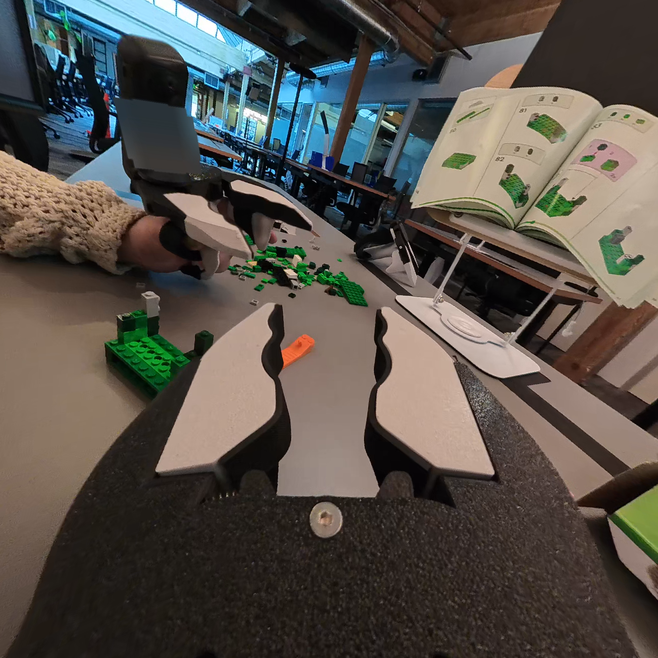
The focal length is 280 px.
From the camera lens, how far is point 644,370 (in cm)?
260.3

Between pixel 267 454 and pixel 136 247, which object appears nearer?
pixel 267 454

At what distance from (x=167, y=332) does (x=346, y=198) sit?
5.298 m

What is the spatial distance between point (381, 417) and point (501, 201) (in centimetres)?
39.5

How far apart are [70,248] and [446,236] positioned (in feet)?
6.626

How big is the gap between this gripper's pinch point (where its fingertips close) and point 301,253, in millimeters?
406

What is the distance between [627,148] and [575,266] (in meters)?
0.137

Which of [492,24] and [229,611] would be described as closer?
[229,611]

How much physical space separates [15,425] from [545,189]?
1.810ft

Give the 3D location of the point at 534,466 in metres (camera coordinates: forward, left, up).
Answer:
(0.062, -0.047, -0.031)

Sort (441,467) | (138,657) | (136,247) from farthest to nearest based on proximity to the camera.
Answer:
(136,247) → (441,467) → (138,657)

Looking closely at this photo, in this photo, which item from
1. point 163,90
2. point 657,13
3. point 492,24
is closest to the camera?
point 163,90

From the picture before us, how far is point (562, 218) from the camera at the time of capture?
0.325 meters

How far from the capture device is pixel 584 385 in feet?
8.176

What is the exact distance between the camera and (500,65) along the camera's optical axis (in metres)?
3.661

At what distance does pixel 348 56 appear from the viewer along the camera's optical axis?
445.5cm

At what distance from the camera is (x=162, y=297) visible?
281 mm

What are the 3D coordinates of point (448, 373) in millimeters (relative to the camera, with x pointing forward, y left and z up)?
(87, -38, -14)

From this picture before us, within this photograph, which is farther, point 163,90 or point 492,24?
point 492,24

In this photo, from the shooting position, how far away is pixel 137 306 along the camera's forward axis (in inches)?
10.14

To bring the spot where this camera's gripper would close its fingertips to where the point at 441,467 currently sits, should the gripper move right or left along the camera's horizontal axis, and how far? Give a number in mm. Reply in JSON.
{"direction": "right", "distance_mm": 25}

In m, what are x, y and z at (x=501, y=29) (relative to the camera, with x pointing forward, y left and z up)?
(3.613, -2.254, 3.918)

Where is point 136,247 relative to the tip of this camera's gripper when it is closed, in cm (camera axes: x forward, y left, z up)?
(12.5, 18.6, 7.0)

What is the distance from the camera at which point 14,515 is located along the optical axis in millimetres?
117

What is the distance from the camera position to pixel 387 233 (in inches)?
24.64

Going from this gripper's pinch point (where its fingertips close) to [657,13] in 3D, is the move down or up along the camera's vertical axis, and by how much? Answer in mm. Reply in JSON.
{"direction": "up", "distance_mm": 364}

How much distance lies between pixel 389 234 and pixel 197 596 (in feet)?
2.158
